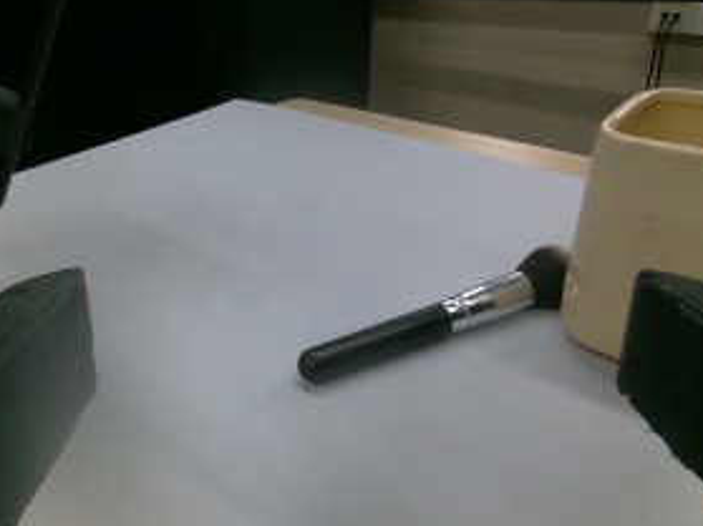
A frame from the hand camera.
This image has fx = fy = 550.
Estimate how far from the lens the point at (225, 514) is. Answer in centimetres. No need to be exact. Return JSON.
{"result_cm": 20}
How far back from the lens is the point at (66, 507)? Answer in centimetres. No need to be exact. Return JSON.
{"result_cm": 21}
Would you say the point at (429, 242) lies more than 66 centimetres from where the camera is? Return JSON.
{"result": false}
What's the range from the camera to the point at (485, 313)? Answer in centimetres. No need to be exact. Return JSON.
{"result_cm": 29}
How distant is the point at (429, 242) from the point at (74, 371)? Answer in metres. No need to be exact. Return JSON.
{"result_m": 0.30}
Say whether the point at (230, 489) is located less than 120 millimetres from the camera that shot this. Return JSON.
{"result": false}
